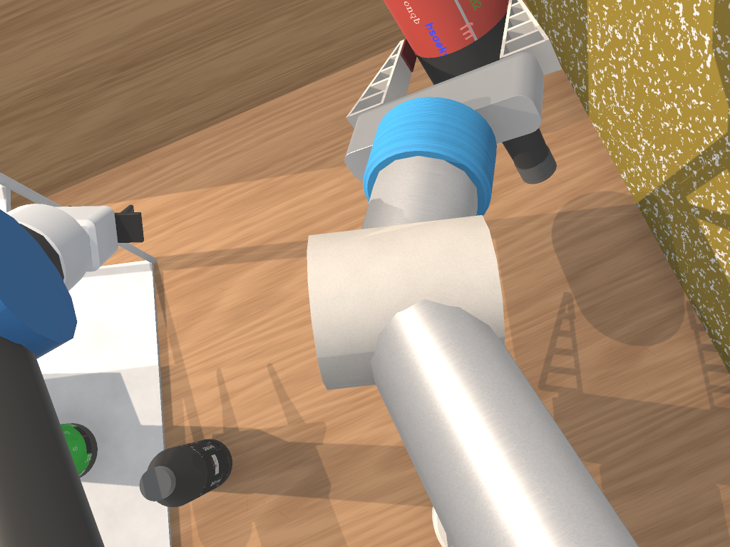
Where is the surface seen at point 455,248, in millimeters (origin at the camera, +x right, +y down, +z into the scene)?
(39, -10, 273)

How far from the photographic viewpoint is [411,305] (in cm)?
26.6

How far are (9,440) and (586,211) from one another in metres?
0.704

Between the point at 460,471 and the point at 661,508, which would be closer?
the point at 460,471

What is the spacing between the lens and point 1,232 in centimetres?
29.9

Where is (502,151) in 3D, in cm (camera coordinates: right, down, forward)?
(17.5, -15.5, 81.6)

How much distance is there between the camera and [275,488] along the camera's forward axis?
755 millimetres

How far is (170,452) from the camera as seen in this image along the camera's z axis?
25.31 inches

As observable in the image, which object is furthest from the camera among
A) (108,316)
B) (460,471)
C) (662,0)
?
(108,316)

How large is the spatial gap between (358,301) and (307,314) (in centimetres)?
52.9

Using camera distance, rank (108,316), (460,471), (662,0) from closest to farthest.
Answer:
1. (460,471)
2. (662,0)
3. (108,316)

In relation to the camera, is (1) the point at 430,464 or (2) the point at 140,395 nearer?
(1) the point at 430,464

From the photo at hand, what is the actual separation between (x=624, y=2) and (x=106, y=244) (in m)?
0.543

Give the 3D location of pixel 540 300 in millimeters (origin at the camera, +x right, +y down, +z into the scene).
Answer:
(213, 32, 779)

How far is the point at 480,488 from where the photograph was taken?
0.217m

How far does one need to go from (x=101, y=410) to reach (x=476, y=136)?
2.060 feet

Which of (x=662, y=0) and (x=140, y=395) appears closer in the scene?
(x=662, y=0)

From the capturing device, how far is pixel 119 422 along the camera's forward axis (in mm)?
772

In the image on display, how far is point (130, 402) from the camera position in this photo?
77.5 cm

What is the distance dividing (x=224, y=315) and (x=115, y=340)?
0.451ft

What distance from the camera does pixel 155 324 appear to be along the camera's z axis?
0.791 meters

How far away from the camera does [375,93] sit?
0.425 m

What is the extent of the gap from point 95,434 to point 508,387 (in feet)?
2.198
